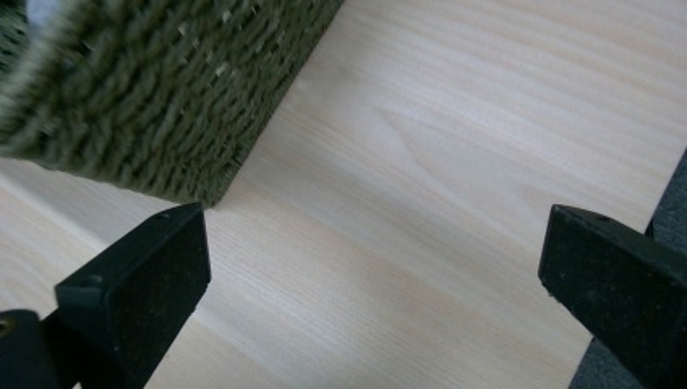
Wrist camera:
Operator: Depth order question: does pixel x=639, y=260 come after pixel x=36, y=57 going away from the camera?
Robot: No.
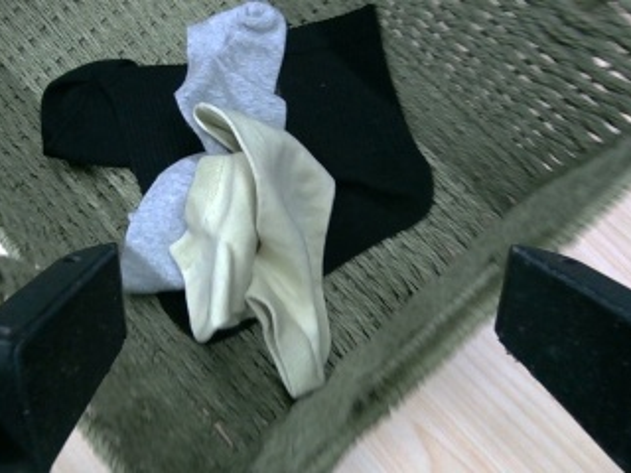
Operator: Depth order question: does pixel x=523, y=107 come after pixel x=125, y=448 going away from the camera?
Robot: Yes.
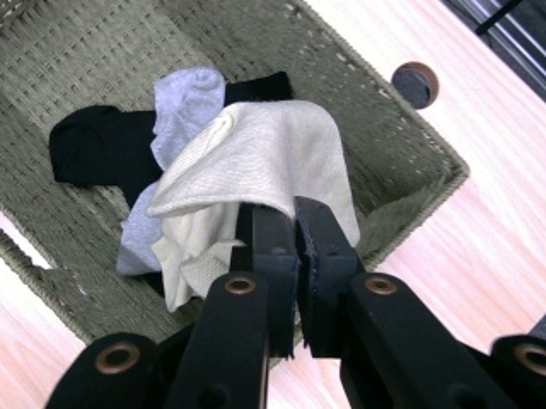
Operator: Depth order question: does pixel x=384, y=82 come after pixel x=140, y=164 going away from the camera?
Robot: No.
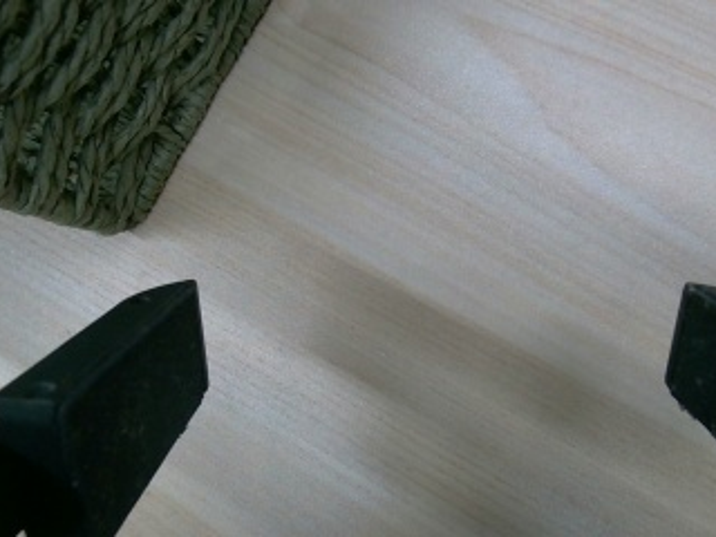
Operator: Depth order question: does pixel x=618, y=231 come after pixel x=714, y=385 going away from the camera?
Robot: Yes.
